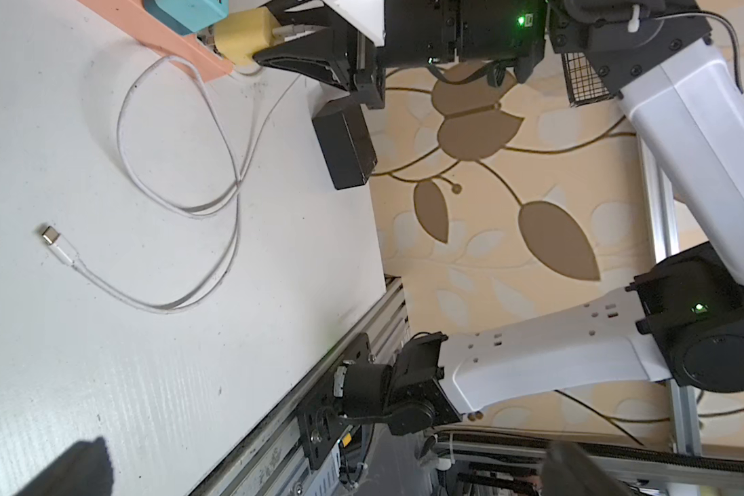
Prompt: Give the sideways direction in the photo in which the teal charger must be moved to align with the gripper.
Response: Right.

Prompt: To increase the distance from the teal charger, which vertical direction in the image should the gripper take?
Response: Down.

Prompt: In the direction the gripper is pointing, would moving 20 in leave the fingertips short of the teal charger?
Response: No.

